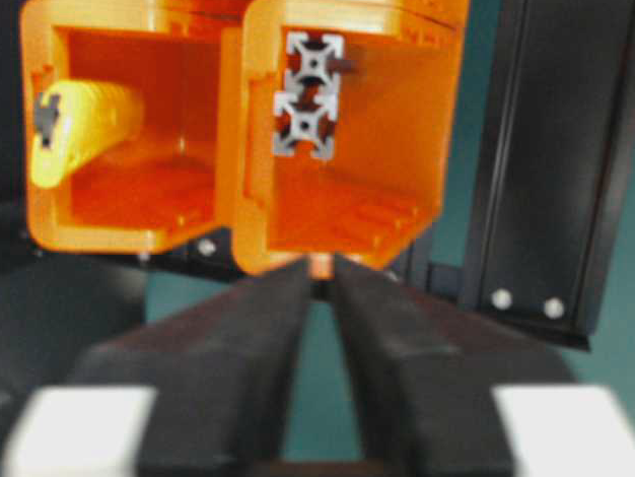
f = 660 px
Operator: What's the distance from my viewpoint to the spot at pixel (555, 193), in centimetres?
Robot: 37.7cm
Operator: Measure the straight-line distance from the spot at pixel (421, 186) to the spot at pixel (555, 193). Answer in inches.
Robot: 3.0in
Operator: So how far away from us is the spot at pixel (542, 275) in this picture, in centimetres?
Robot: 38.9cm
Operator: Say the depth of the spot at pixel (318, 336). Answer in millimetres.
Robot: 506mm
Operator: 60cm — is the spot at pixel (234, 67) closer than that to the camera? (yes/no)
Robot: Yes
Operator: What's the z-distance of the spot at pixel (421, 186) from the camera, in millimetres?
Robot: 389mm
